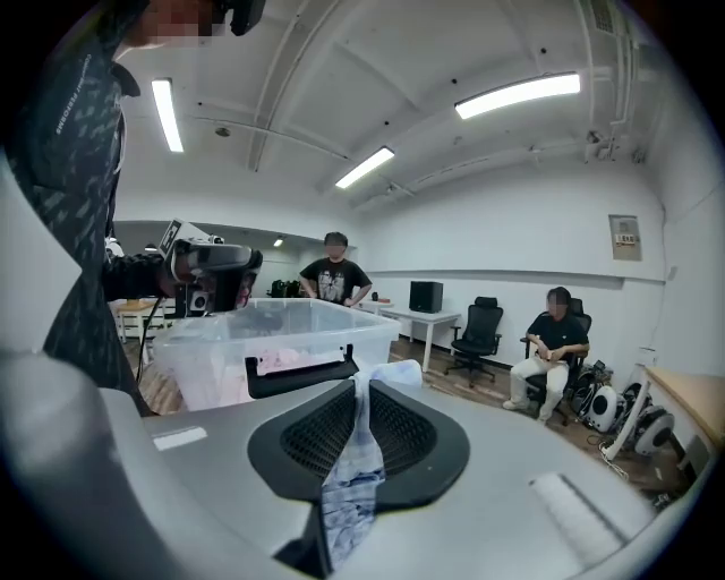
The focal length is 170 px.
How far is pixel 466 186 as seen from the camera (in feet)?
7.61

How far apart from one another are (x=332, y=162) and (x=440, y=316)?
3277mm

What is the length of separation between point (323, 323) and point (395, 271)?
316.4 centimetres

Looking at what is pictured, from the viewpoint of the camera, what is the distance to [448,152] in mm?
2032

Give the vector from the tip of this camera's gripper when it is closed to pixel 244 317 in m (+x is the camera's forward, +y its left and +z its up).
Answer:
(0.545, 0.505, -0.045)

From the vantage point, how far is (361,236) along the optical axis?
4.51 meters

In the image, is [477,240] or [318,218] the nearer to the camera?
[477,240]

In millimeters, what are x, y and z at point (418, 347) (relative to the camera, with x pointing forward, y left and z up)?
(3055, -1048, -980)

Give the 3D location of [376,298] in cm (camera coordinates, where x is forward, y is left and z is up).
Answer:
(388.7, -32.0, -8.1)

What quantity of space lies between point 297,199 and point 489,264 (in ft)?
12.68

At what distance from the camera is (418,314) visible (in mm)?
2401

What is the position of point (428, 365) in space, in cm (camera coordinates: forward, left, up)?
(230.0, -96.1, -102.3)

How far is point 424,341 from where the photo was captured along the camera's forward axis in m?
3.21

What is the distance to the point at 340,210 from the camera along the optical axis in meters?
4.03

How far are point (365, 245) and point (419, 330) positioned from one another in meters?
2.60

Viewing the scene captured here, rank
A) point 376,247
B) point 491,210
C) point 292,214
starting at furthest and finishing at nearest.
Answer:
point 376,247 → point 292,214 → point 491,210

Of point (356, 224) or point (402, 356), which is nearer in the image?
point (402, 356)

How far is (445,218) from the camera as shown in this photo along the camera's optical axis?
2687 mm

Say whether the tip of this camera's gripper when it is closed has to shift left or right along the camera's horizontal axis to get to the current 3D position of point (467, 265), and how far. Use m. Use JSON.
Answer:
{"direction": "right", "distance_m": 1.673}

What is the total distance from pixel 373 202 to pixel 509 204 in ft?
9.08

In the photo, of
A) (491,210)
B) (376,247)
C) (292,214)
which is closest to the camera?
(491,210)

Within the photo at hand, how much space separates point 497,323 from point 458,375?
89.2 centimetres

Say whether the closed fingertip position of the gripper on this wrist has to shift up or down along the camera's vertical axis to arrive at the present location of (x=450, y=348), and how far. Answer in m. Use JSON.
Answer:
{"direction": "down", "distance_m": 0.883}

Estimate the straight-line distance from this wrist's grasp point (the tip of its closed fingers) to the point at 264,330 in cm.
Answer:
75.6

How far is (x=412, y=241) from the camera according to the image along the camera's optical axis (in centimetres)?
328.4

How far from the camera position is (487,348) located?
5.864 feet

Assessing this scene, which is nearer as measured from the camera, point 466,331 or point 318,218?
point 466,331
